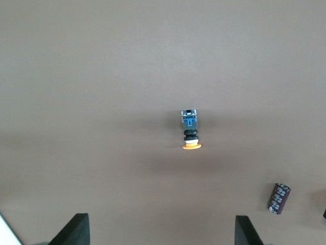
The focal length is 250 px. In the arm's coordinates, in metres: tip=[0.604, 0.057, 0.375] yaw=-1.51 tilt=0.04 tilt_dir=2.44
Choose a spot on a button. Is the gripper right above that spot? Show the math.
Button: at (191, 130)
Spot straight below the gripper: (179, 132)
Gap right in the image ≈ 0.025 m
Gap up in the image ≈ 0.011 m
Image right, in the arm's axes = (cos(yaw), sin(yaw)) = (cos(-1.51), sin(-1.51)) = (0.061, -0.998)
Image up, in the arm's axes = (-sin(yaw), cos(yaw)) = (0.998, 0.061)
Move = gap right × image right + gap up × image up = 0.025 × (0.061, -0.998) + 0.011 × (0.998, 0.061) = (0.013, -0.024) m
Goal = tip + move = (0.604, 0.057) + (0.013, -0.024) = (0.617, 0.033) m
Distance to move = √(0.013² + (-0.024)²) = 0.027 m
Lined up (within 0.02 m)? 0.027 ≥ 0.02, so no
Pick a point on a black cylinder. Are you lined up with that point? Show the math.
Black cylinder: at (279, 197)
Spot straight below the gripper: (179, 132)
Gap right in the image ≈ 0.214 m
Gap up in the image ≈ -0.139 m
Image right, in the arm's axes = (cos(yaw), sin(yaw)) = (cos(-1.51), sin(-1.51)) = (0.061, -0.998)
Image up, in the arm's axes = (-sin(yaw), cos(yaw)) = (0.998, 0.061)
Move = gap right × image right + gap up × image up = 0.214 × (0.061, -0.998) + (-0.139) × (0.998, 0.061) = (-0.126, -0.222) m
Goal = tip + move = (0.604, 0.057) + (-0.126, -0.222) = (0.478, -0.165) m
Distance to move = √((-0.126)² + (-0.222)²) = 0.255 m
Lined up (within 0.02 m)? 0.255 ≥ 0.02, so no
